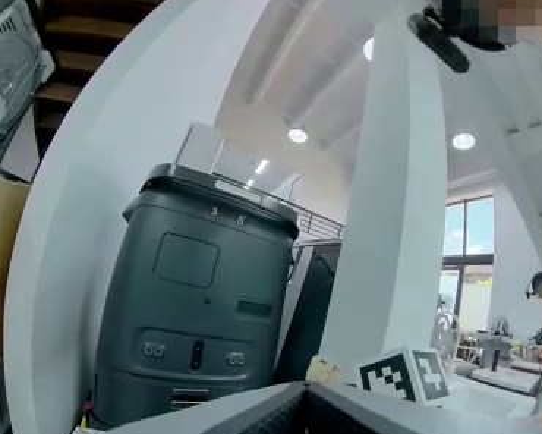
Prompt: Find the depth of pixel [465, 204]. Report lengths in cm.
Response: 482.1cm

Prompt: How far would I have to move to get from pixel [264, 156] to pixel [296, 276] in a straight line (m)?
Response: 5.515m

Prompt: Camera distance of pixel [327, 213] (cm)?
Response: 662.3cm

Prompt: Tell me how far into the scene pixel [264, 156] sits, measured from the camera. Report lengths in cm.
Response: 618.3cm

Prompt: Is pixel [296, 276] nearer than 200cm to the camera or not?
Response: yes

